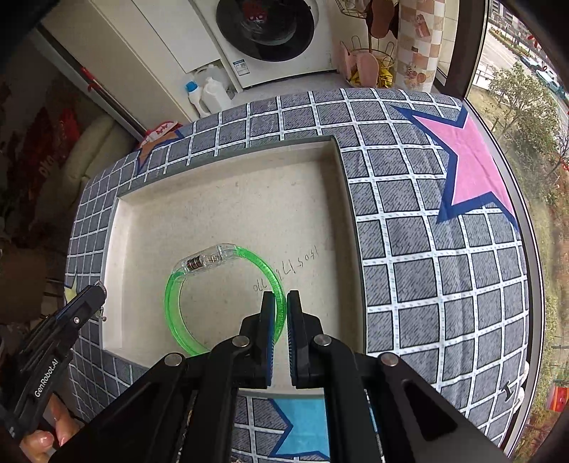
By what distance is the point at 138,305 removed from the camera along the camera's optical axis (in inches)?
8.59

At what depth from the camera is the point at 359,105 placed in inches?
8.42

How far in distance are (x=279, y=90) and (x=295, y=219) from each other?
3.992 ft

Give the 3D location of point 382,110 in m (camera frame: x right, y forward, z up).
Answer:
(0.124, 0.205, 0.158)

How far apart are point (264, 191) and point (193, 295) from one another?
124mm

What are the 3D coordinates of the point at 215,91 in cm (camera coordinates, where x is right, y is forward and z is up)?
(-34.2, 94.3, 82.2)

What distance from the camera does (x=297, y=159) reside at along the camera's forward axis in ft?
0.67

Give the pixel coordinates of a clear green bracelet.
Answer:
(171,306)

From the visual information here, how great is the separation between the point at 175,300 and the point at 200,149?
0.688 feet

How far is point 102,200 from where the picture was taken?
0.31 m

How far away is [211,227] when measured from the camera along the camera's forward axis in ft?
0.71

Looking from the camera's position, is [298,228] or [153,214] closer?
[298,228]

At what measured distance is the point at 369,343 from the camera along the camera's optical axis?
0.501 feet

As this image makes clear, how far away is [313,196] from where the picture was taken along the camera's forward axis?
197 mm

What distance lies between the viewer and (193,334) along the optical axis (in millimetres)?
189

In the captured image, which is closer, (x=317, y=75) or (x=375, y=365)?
(x=375, y=365)

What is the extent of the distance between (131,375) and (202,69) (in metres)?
1.42

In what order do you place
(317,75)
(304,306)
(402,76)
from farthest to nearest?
1. (317,75)
2. (402,76)
3. (304,306)
